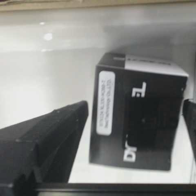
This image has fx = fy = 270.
the black box located at (137,112), width
(Unit: centimetres) Leave out the unit.
Answer:
5
Measure the black box located at (137,112) for me, longest side. (Unit: centimetres) Leave out the unit.
Answer:
6
